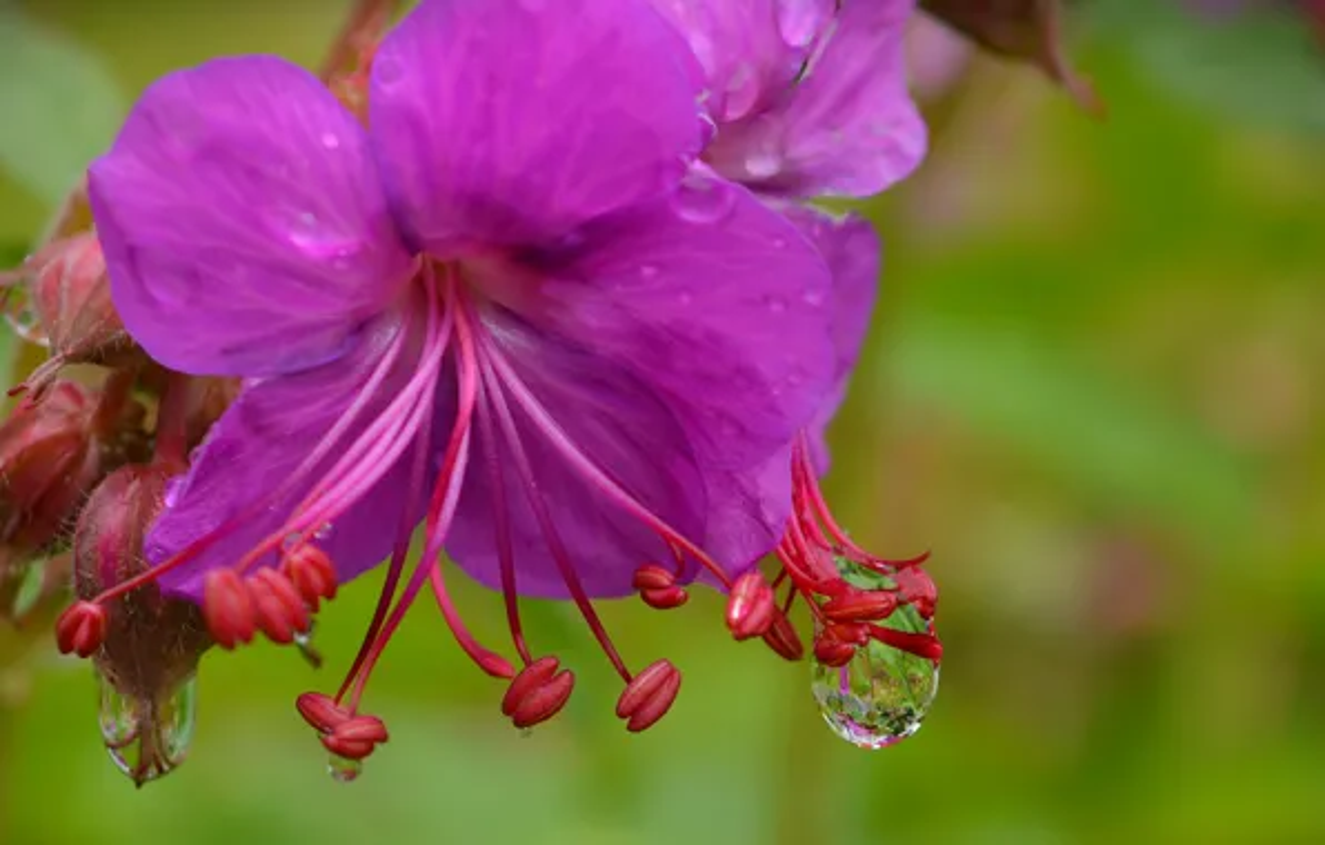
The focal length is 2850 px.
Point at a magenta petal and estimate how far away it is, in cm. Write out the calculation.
Pixel: (245, 221)
Opposite edges: (190, 70), (299, 368)
Apparent size = sqrt((299 - 190)^2 + (368 - 70)^2) = 317 px
True size ≈ 1.2 cm
Distance = focal length * true size / apparent size = 2850 * 1.2 / 317 = 10.8 cm
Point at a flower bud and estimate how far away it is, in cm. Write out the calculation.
Pixel: (138, 628)
Opposite edges: (116, 470), (158, 774)
Apparent size = sqrt((158 - 116)^2 + (774 - 470)^2) = 307 px
True size ≈ 1.2 cm
Distance = focal length * true size / apparent size = 2850 * 1.2 / 307 = 11.1 cm
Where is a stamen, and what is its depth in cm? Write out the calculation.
Pixel: (548, 521)
Opposite edges: (481, 361), (625, 681)
Apparent size = sqrt((625 - 481)^2 + (681 - 361)^2) = 351 px
True size ≈ 1.4 cm
Distance = focal length * true size / apparent size = 2850 * 1.4 / 351 = 11.4 cm
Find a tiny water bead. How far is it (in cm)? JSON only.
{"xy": [147, 730], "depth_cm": 11.5}
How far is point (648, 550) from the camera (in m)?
0.12
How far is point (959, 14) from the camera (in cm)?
13.7
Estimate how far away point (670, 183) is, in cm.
10.9
